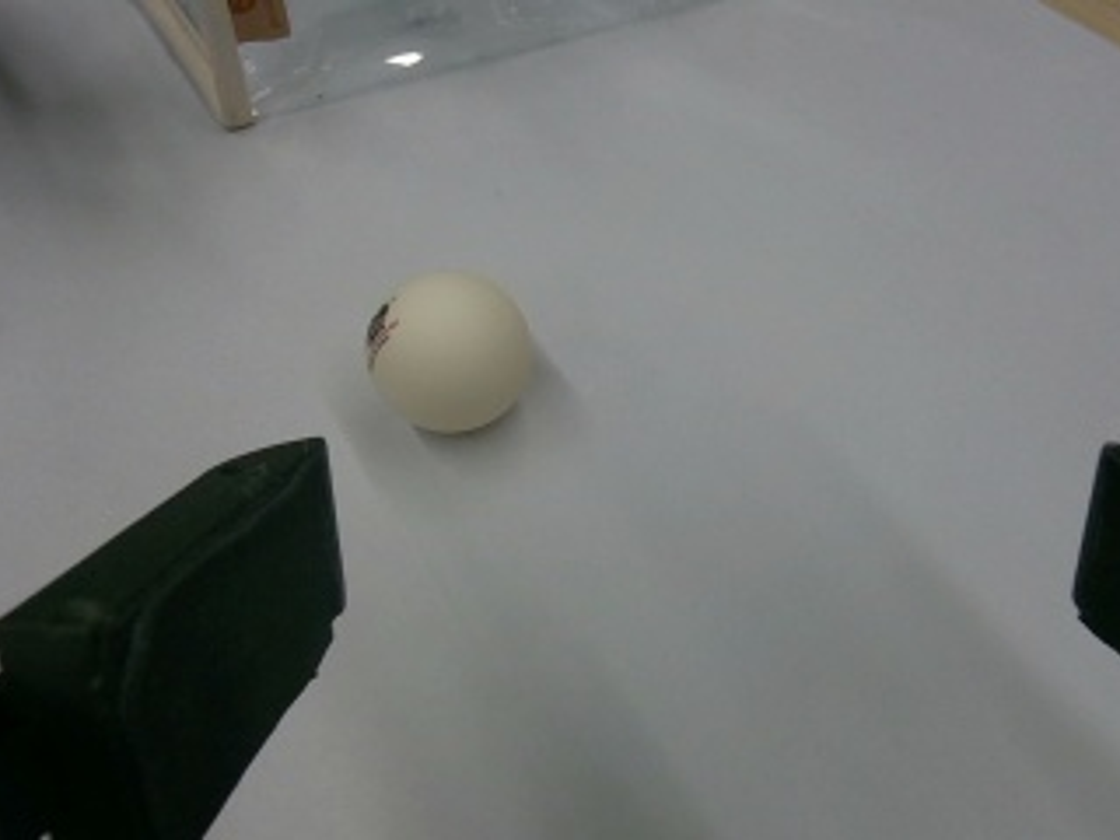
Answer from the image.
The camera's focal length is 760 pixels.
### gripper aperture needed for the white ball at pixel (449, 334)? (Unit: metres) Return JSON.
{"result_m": 0.036}

